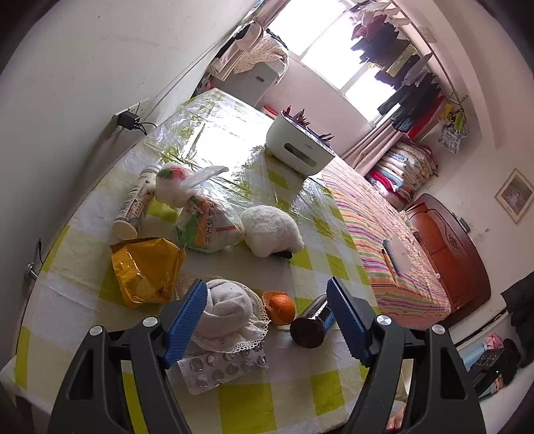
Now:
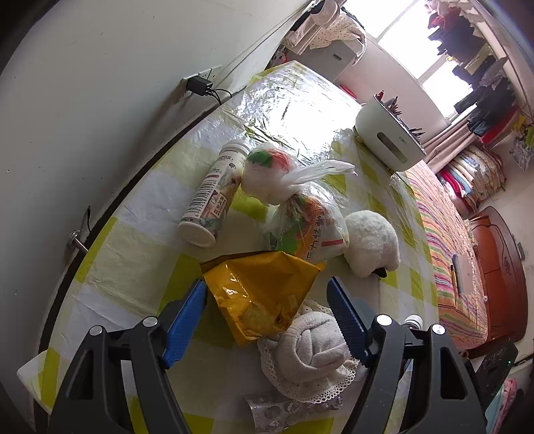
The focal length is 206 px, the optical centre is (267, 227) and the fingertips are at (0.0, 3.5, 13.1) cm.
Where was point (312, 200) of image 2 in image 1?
[204, 198]
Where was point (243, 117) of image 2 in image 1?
[160, 146]
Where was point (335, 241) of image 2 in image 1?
[227, 227]
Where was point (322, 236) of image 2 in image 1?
[215, 223]
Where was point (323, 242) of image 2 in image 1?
[217, 228]
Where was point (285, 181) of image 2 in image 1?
[182, 187]
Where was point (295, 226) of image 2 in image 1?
[192, 218]
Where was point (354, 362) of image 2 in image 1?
[264, 322]
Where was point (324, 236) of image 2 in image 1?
[216, 223]
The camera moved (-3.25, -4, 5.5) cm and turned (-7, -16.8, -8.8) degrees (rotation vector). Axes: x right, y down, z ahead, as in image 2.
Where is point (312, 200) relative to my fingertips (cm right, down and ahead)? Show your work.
In image 1: (204, 198)
Lens distortion: too large to triangulate
Estimated depth ≈ 15.8 cm
Right of the camera = (x − centre x) × depth ÷ focal length = (312 − 267) × 15.8 ÷ 206 = 3.5 cm
Down from the camera = (y − centre y) × depth ÷ focal length = (200 − 227) × 15.8 ÷ 206 = -2.1 cm
Offset = (right, down, depth) − fingertips = (3.5, -2.1, 15.8) − (0.0, 3.5, 13.1) = (3.5, -5.6, 2.7) cm
Between the fingers? no
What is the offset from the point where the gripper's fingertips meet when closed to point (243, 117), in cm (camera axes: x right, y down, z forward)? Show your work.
In image 1: (160, 146)
Lens distortion: too large to triangulate
Estimated depth ≈ 25.4 cm
Right of the camera ≈ -3.3 cm
Down from the camera ≈ -15.1 cm
Offset = (right, down, depth) − fingertips = (-3.3, -15.1, 25.4) − (0.0, 3.5, 13.1) = (-3.3, -18.6, 12.3) cm
Between the fingers? no
